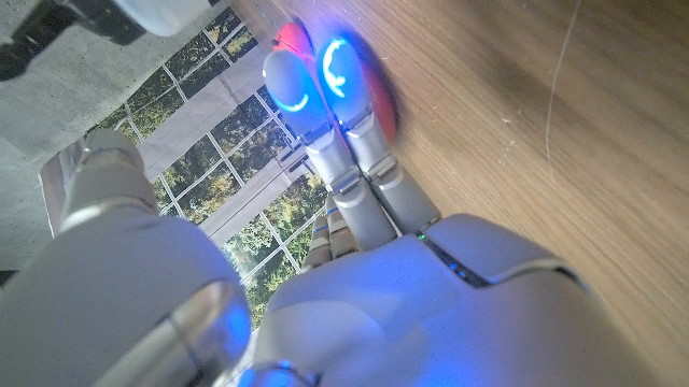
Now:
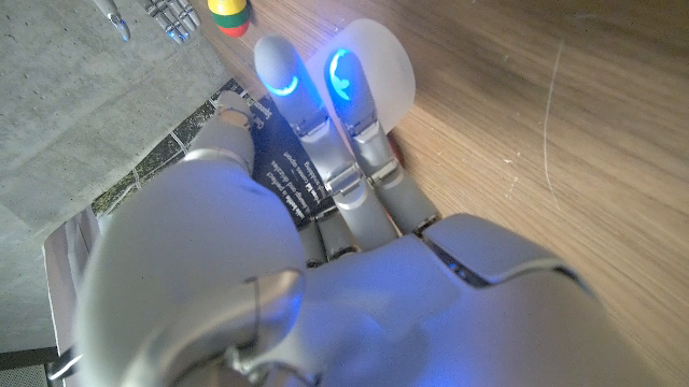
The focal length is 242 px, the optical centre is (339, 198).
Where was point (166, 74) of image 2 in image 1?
out of view
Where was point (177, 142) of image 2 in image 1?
[169, 77]
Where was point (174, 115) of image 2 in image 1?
[166, 45]
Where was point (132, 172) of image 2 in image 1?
[124, 106]
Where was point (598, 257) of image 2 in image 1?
[584, 236]
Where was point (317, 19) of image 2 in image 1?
out of view
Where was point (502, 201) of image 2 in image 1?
[494, 167]
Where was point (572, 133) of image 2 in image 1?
[585, 88]
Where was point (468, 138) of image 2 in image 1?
[467, 89]
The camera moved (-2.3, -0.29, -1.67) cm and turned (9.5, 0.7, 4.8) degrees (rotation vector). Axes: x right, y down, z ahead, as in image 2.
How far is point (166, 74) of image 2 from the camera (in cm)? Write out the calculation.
Match in image 1: out of view, so can't triangulate
Depth: about 84.8 cm
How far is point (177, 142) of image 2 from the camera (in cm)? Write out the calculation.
Match in image 1: (169, 77)
Lens distortion: small, but non-square pixels can throw off triangulation
Depth: about 94.7 cm
